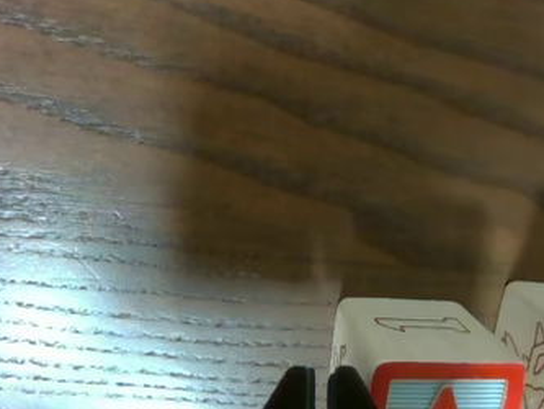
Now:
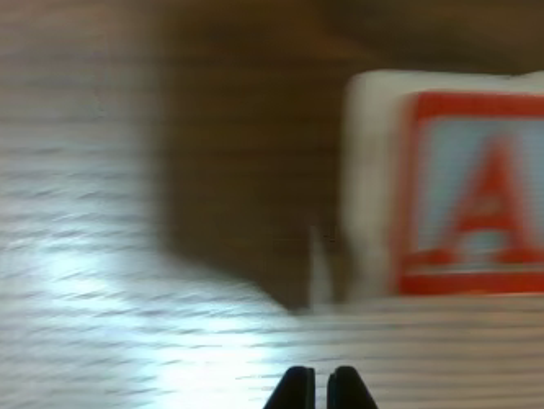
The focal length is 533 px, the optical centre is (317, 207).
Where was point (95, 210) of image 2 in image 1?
[147, 360]
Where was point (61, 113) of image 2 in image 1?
[133, 281]
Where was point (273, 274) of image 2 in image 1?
out of view
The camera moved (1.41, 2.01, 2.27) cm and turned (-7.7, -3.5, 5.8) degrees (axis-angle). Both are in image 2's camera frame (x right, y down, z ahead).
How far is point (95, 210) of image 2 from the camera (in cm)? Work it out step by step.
Same point in image 1: (147, 360)
Lens distortion: small
Without the rotation = (147, 360) rotated by (7.7, 3.5, -5.8) degrees = (199, 297)
Disparity in x = 199 - 95 = 104 px
Pixels from centre = 199 - 317 = -118 px
Depth = (focal length * move right - pixels from centre * move ahead) / disparity = (533 * 1.41 - (-118) * 2.27) / 104 = (751.53 - (-267.86)) / 104 = 1019.39 / 104 = 9.8 cm
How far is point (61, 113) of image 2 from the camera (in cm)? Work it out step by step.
Same point in image 1: (133, 281)
Lens distortion: small
Without the rotation = (133, 281) rotated by (7.7, 3.5, -5.8) degrees = (175, 224)
Disparity in x = 175 - 61 = 114 px
Pixels from centre = 175 - 317 = -142 px
Depth = (focal length * move right - pixels from centre * move ahead) / disparity = (533 * 1.41 - (-142) * 2.27) / 114 = (751.53 - (-322.34)) / 114 = 1073.87 / 114 = 9.4 cm
